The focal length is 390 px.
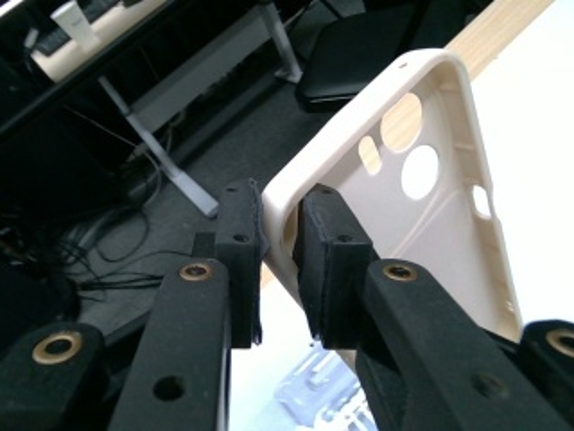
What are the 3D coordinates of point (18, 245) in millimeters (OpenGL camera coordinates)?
(-1108, -122, -1509)

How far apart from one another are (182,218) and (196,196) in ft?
0.338

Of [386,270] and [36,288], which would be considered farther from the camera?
[36,288]

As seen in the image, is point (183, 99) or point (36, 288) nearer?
point (36, 288)

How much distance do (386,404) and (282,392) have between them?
0.209 metres

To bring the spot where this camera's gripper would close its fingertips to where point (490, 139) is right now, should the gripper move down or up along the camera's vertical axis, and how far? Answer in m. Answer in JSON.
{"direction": "up", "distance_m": 0.081}

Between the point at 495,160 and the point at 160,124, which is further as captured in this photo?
the point at 160,124

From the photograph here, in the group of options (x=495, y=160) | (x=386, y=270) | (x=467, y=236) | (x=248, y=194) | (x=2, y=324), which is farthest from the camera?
(x=2, y=324)

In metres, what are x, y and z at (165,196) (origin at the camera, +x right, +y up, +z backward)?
(-0.526, 0.082, -1.650)

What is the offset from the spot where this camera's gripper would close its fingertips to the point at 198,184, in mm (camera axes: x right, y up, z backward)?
(-374, 134, -1497)

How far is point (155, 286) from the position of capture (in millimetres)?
1344

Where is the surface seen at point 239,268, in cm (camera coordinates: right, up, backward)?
(-1.0, -1.1, -8.3)

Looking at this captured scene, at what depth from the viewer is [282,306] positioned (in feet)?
1.259

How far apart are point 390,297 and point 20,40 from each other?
5.128ft

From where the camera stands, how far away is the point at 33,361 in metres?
0.054

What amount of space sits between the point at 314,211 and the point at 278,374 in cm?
28.5

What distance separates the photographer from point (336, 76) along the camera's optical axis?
0.979m

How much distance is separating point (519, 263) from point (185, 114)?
6.311 ft

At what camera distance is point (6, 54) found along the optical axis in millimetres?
1184

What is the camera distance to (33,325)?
127.5 centimetres

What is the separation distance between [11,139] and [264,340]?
0.755m

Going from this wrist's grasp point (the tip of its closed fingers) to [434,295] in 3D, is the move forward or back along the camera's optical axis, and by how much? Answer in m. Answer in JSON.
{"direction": "back", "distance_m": 0.042}

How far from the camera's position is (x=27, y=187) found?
1459 millimetres

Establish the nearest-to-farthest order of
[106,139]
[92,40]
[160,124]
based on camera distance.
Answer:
[92,40]
[160,124]
[106,139]

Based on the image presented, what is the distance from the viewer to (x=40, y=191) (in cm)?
147.8

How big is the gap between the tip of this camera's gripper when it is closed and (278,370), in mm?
268

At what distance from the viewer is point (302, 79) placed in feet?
3.384
